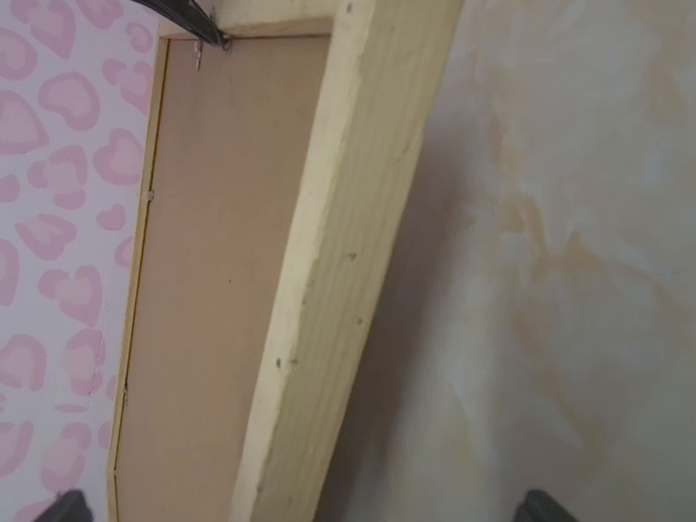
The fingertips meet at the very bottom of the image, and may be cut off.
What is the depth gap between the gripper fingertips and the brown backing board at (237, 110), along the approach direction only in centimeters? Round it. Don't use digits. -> Fourteen centimetres
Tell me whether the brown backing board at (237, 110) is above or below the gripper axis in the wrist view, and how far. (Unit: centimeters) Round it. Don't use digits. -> Up by five centimetres
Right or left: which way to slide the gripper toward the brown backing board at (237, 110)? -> Left
